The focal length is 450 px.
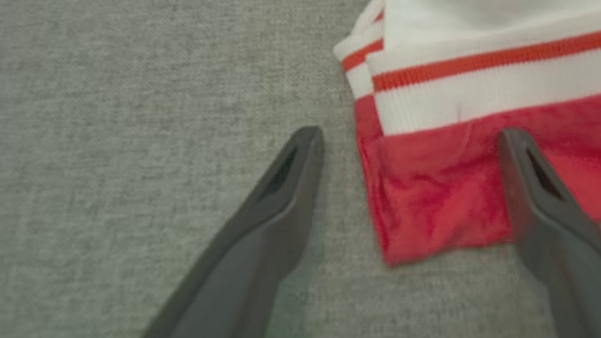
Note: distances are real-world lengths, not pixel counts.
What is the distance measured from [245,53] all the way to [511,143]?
0.242ft

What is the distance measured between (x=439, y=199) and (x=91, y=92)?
95 millimetres

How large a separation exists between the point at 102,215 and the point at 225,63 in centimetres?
4.6

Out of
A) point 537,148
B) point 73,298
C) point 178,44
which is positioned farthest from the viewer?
point 178,44

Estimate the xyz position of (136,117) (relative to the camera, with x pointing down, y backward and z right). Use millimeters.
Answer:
(-13, -122, -40)

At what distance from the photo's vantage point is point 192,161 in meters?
0.112

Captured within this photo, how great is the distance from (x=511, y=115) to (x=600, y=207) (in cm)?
2.7

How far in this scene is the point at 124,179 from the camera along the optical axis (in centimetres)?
11.4

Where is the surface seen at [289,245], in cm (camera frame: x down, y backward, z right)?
(1.4, -8.7, -0.2)

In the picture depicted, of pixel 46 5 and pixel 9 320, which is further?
pixel 46 5

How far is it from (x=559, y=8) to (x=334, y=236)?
73 mm

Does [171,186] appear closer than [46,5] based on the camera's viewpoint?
Yes

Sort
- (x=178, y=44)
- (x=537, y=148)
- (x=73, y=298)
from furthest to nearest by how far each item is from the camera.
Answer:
(x=178, y=44) → (x=73, y=298) → (x=537, y=148)

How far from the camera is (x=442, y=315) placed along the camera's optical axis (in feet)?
0.283

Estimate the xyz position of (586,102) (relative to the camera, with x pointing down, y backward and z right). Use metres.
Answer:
(-0.014, -0.086, 0.062)

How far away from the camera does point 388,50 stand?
96 millimetres

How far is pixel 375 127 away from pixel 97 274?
67 mm

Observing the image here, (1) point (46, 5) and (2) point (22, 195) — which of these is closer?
(2) point (22, 195)

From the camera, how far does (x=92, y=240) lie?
11.0 centimetres

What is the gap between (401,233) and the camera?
92 mm

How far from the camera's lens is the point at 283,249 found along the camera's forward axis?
0.086 metres

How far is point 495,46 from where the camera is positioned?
92 millimetres

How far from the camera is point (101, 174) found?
4.59 inches
